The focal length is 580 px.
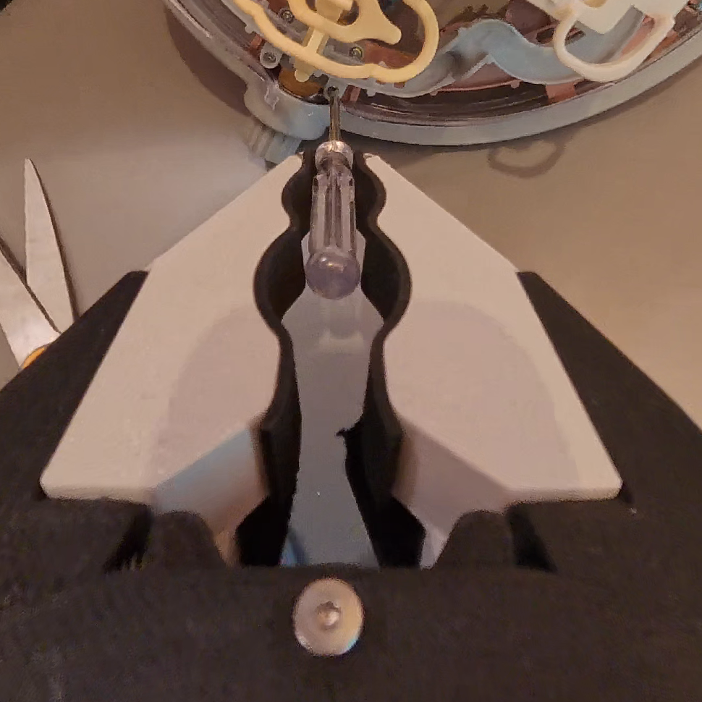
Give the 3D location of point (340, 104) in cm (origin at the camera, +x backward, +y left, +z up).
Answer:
(-17.1, 0.3, 8.0)

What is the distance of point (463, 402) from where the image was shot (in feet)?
0.253

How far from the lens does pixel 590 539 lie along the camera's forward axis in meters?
0.066

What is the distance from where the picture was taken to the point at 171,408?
7.5 cm

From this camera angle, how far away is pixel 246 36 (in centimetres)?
16.6

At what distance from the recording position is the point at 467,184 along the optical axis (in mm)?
190

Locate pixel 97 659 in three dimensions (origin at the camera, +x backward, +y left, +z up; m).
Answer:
(-0.053, 0.020, -0.023)

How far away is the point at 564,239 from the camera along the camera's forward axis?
0.182 m

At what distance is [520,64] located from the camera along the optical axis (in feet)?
0.474

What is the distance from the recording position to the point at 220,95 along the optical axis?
0.213 metres

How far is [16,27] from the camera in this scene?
0.779 ft
